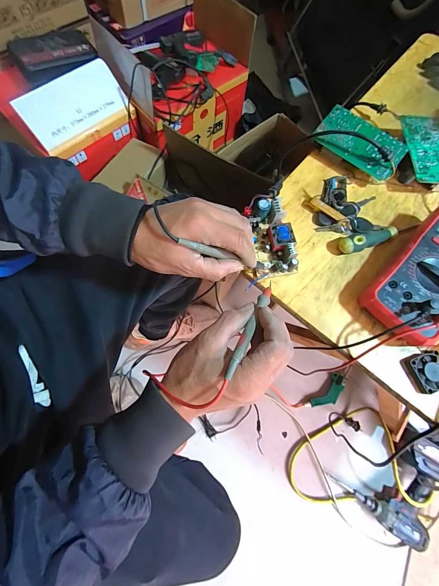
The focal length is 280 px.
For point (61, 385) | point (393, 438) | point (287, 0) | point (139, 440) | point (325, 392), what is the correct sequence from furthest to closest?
point (287, 0)
point (325, 392)
point (393, 438)
point (61, 385)
point (139, 440)

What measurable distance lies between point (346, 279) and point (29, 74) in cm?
96.0

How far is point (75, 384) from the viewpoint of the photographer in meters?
0.39

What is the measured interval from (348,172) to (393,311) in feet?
0.74

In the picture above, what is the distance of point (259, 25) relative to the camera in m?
1.31

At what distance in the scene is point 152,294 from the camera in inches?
17.68

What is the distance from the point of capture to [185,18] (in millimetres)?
855

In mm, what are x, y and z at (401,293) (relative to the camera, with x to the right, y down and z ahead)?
(209, -3, 332)

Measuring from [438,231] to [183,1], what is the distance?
1062 mm

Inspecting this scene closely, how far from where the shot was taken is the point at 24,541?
228 mm

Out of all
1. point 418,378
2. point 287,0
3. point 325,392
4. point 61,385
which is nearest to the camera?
point 418,378

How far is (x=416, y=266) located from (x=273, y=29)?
4.469ft

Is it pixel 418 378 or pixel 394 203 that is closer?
pixel 418 378

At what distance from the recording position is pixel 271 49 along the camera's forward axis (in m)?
1.29

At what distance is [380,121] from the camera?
1.509 feet

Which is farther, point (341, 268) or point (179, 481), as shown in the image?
point (179, 481)

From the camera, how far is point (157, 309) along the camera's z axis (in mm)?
649

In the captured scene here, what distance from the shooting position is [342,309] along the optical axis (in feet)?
1.19

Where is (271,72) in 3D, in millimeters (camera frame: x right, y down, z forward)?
(259, -1118, 1339)

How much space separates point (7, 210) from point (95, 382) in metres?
0.25

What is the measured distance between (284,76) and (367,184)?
3.461 ft

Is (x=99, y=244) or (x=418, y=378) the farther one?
(x=418, y=378)

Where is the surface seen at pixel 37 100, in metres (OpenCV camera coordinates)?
(-0.461, -0.489, 0.663)
